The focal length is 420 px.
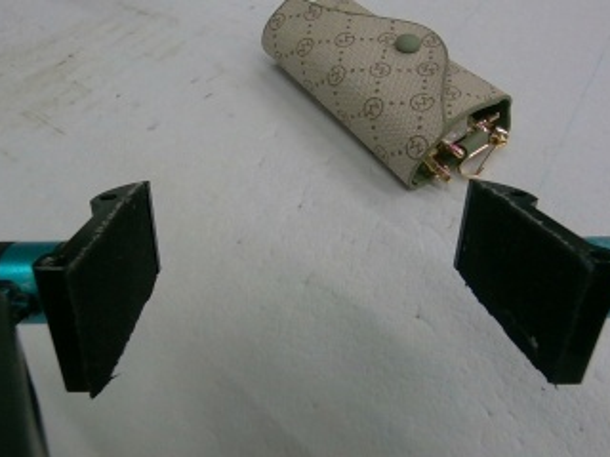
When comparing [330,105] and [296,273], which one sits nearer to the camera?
[296,273]

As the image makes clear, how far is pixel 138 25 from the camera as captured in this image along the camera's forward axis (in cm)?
23.2

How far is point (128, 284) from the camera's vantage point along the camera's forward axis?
89 mm

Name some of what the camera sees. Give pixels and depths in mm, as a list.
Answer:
- beige patterned key pouch [386, 86]: 162 mm

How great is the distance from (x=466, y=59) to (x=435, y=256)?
0.426 ft

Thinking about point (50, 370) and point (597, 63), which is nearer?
point (50, 370)

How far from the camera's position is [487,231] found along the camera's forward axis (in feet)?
0.33

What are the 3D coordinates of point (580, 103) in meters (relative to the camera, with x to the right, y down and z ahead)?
(0.132, -0.060, 0.208)

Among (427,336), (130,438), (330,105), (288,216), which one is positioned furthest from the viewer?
(330,105)

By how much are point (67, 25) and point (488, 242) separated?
10.01 inches

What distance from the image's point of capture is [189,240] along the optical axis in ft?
0.49

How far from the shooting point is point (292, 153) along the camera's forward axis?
17.7cm

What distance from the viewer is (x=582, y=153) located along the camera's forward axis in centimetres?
18.8

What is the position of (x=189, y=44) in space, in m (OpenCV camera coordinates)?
(-0.063, -0.101, 0.222)

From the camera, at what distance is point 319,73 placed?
0.18 metres

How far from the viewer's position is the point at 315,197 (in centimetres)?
16.4

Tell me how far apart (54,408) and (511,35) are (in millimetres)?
281

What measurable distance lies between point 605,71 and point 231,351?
0.23m
